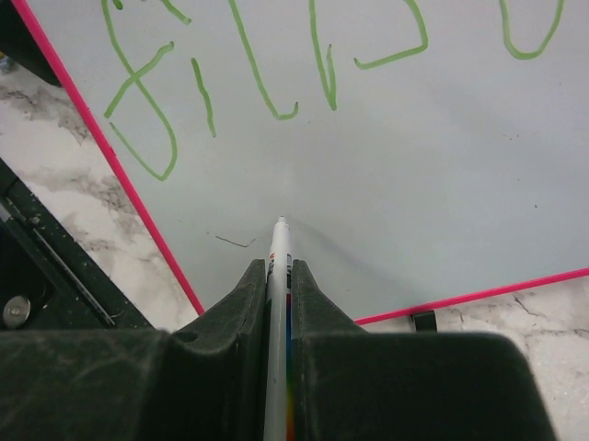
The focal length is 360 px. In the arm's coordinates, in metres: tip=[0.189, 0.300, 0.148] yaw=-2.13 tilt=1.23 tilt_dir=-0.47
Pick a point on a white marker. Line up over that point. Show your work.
White marker: pixel (274, 422)
Spot straight below the gripper: (282, 270)
Offset right in the picture ≈ 0.014 m (measured parallel to the ground, though from here the point appears left of the landing spot)
Offset up in the picture ≈ -0.047 m
Picture right, in the arm's axes = (cos(yaw), sin(yaw)) = (cos(-2.13), sin(-2.13)) = (-0.531, -0.848)
Picture up, in the arm's axes = (-sin(yaw), cos(yaw)) = (0.848, -0.531)
Move = offset right × picture right + offset up × picture up = 0.014 × (-0.531, -0.848) + (-0.047) × (0.848, -0.531) = (-0.047, 0.013) m
Goal = tip + move = (0.189, 0.300) + (-0.047, 0.013) = (0.142, 0.313) m
Distance to move = √((-0.047)² + 0.013²) = 0.049 m
Already lined up (within 0.02 m)? 0.049 ≥ 0.02, so no
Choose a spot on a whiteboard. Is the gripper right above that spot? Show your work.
Whiteboard: pixel (414, 132)
Spot straight below the gripper: (282, 270)
Offset right in the picture ≈ 0.062 m
Offset up in the picture ≈ 0.072 m
Picture right, in the arm's axes = (cos(yaw), sin(yaw)) = (cos(-2.13), sin(-2.13)) = (-0.531, -0.848)
Picture up, in the arm's axes = (-sin(yaw), cos(yaw)) = (0.848, -0.531)
Move = offset right × picture right + offset up × picture up = 0.062 × (-0.531, -0.848) + 0.072 × (0.848, -0.531) = (0.028, -0.091) m
Goal = tip + move = (0.189, 0.300) + (0.028, -0.091) = (0.217, 0.209) m
Distance to move = √(0.028² + (-0.091)²) = 0.095 m
Lined up (within 0.02 m)? 0.095 ≥ 0.02, so no
